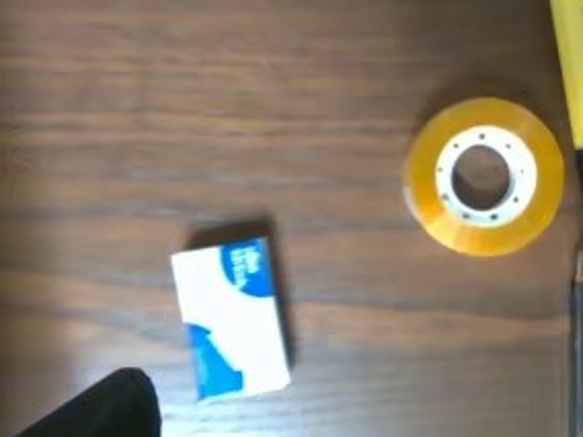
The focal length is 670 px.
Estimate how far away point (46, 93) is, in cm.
24.2
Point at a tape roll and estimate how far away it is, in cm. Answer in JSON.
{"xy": [483, 124], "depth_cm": 23.5}
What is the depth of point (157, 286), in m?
0.242
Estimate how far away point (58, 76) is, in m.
0.243
